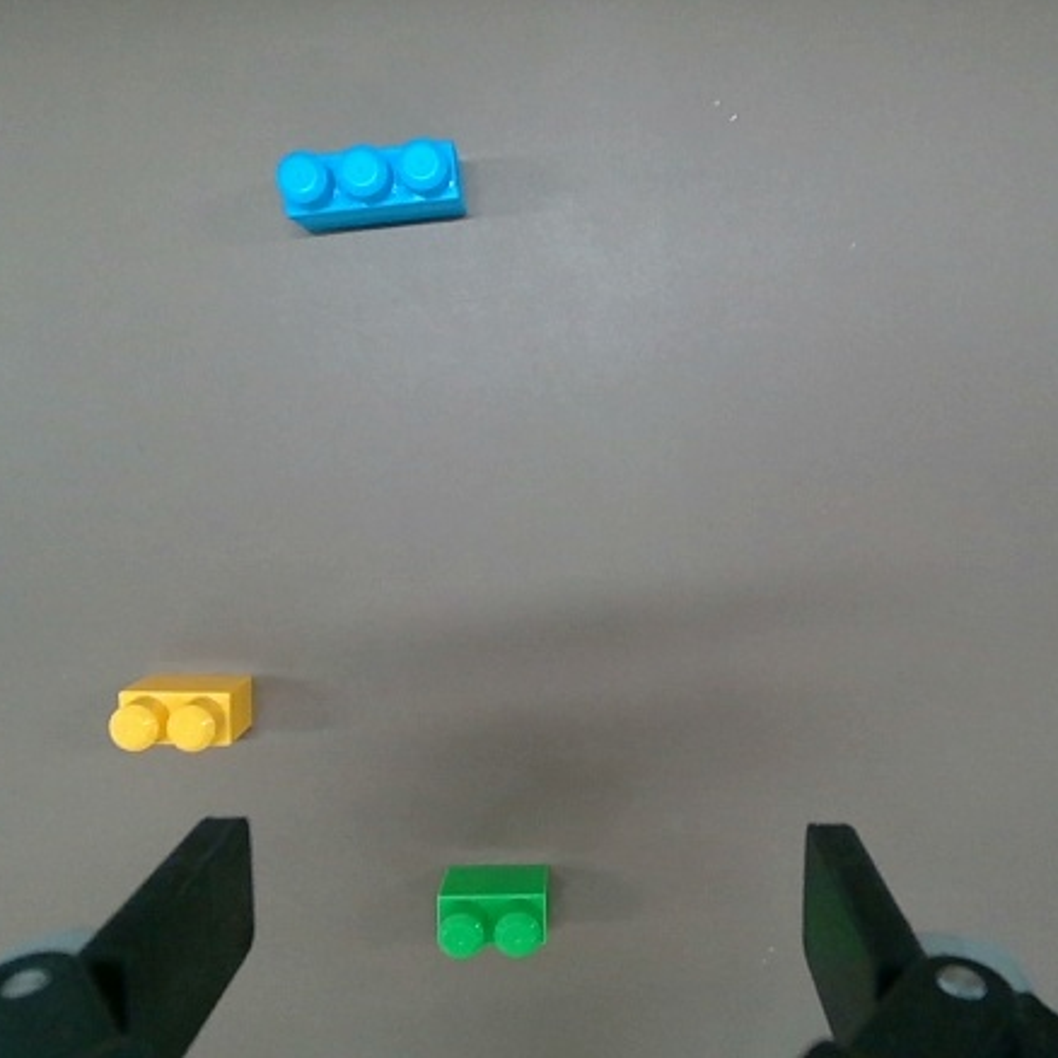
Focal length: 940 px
**Question:** If the yellow block at <187, 716> were stacked directly on top of the green two-stud brick at <491, 909>, which way would the yellow block at <187, 716> have to shift sideways in the image: left or right? Answer in JSON.
**Answer:** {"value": "right"}

**Question:** Turn the image a quarter turn anticlockwise: which of the yellow block at <187, 716> or the blue three-stud brick at <370, 187> is then nearer the right-hand edge? Answer in JSON.
**Answer:** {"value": "the yellow block"}

**Question:** A tight bounding box around the yellow block at <187, 716> must grow to also include the blue three-stud brick at <370, 187>. Which side edge has to be pushed outward, the left or right one? Answer in JSON.
**Answer:** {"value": "right"}

**Question:** If the robot turned its wrist camera as little as possible so that the blue three-stud brick at <370, 187> just slipped out of view, would it turn left or right? Answer in JSON.
**Answer:** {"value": "right"}

**Question:** If a waterline drawn on the image rose steadily from its bottom edge, which of the yellow block at <187, 716> or the green two-stud brick at <491, 909> would it reach first? Answer in JSON.
**Answer:** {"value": "the green two-stud brick"}

